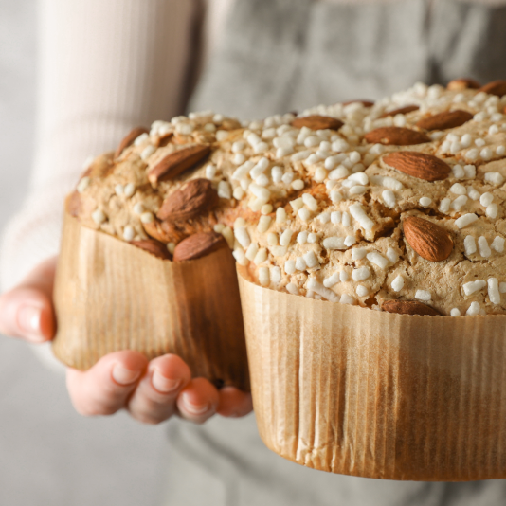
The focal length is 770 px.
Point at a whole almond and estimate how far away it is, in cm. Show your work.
Position in the image: (418, 165)
Edge pixels: (383, 156), (450, 171)
Span in pixels = √((450 - 383)² + (171 - 156)²) = 69 px
Actual span ≈ 2.3 cm
Distance = focal length · actual span / span in pixels = 770 · 2.3 / 69 = 25.7 cm
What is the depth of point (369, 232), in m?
0.251
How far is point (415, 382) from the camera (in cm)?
24.8
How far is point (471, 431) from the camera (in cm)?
25.3
